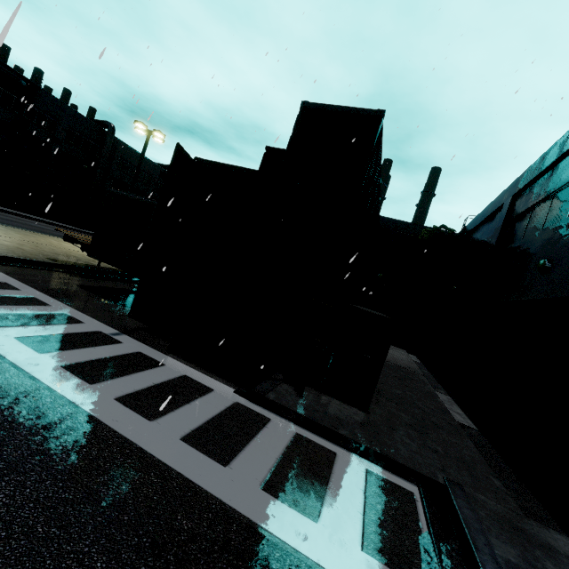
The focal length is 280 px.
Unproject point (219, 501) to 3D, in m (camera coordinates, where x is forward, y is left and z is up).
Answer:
(3.45, 0.79, -2.64)

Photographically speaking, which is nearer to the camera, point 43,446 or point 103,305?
point 43,446

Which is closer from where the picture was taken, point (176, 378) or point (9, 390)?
point (9, 390)

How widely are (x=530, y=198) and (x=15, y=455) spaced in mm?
17208

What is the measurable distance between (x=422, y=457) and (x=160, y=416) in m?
5.19

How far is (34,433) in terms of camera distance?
354 cm

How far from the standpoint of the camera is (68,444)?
3.55 meters

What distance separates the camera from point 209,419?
16.8 ft

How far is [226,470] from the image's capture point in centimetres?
400

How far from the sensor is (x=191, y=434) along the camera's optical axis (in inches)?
178

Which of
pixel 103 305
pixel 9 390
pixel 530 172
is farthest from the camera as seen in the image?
pixel 530 172

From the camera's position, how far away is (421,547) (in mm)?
3791

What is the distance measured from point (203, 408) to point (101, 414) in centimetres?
168

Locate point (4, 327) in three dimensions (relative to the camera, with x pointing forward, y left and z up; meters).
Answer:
(5.92, 5.84, -0.90)

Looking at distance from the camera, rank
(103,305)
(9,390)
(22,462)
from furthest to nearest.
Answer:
(103,305) → (9,390) → (22,462)

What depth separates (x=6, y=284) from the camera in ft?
28.2

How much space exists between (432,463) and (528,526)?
4.95 ft

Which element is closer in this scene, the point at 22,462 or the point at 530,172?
the point at 22,462

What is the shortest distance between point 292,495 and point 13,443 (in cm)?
350

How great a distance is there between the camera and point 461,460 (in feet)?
20.6

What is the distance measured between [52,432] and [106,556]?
1.89 meters

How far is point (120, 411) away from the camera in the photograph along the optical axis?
4.51 meters

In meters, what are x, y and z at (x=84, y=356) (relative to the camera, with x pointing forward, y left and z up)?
(5.87, 4.12, -1.48)
